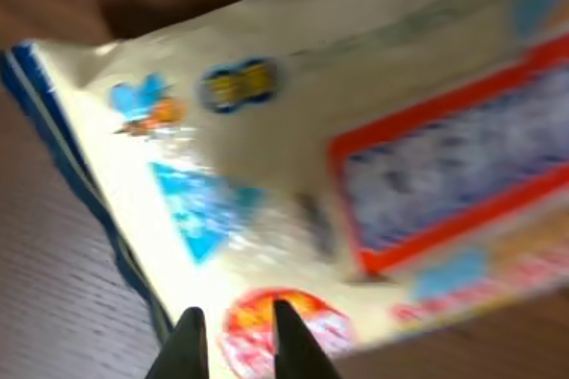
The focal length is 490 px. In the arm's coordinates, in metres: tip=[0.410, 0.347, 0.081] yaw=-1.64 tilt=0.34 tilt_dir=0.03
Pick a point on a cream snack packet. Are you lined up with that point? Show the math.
Cream snack packet: at (395, 146)
Spot straight below the gripper: (230, 272)
Gap right in the image: about 0.046 m
Gap up in the image: about 0.038 m
Image right, in the arm's axes = (cos(yaw), sin(yaw)) = (cos(-1.64), sin(-1.64)) = (-0.069, -0.998)
Image up, in the arm's axes = (-sin(yaw), cos(yaw)) = (0.998, -0.069)
Move = gap right * image right + gap up * image up = 0.046 * (-0.069, -0.998) + 0.038 * (0.998, -0.069) = (0.035, -0.049) m
New position = tip + move = (0.410, 0.347) + (0.035, -0.049) = (0.445, 0.298) m
Length of the move = sqrt(0.035^2 + (-0.049)^2) = 0.060 m
Lined up (within 0.02 m)? 0.060 >= 0.02, so no
